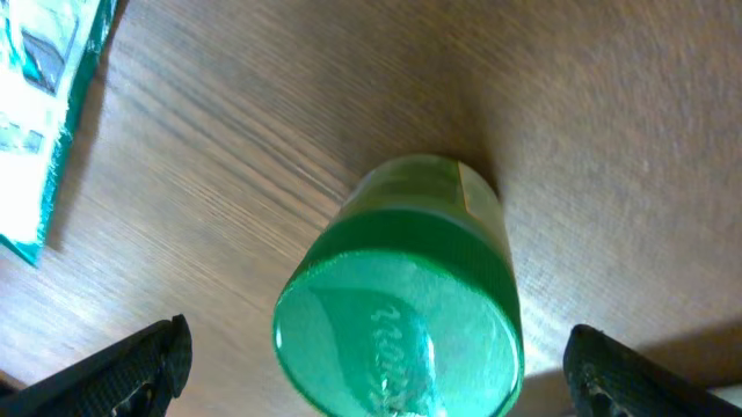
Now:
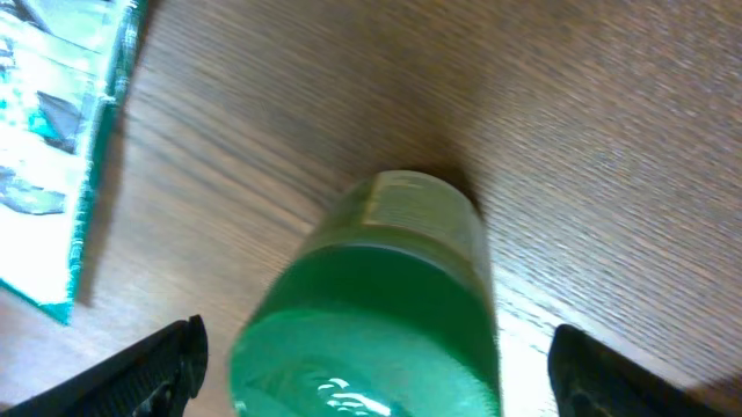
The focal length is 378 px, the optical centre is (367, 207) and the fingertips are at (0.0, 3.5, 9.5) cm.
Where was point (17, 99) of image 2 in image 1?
[2, 37]
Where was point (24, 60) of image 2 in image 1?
[12, 1]
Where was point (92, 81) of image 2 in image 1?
[75, 28]
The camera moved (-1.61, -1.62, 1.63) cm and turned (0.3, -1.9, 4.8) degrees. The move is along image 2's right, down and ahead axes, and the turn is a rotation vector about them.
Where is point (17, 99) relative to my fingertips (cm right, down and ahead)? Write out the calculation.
Same point in image 1: (2, 37)
Lens distortion: small
With the camera's turn undone = (2, 37) rotated by (-0.3, 1.9, -4.8) degrees = (14, 74)
Shift in y = 74 - 99 = -25 px
Pixels from centre = 74 - 207 = -133 px
Depth = (focal length · move down - pixels from centre · move ahead) / shift = (378 · (-1.62) - (-133) · 1.63) / (-25) = (-612.36 - (-216.79)) / (-25) = -395.57 / (-25) = 15.8 cm
Right of the camera ≈ -14.8 cm
Down from the camera ≈ -4.6 cm
Offset = (right, down, depth) - fingertips = (-14.8, -4.6, 15.8) - (0.0, 3.5, 9.5) = (-14.8, -8.1, 6.3) cm
Between the fingers? no
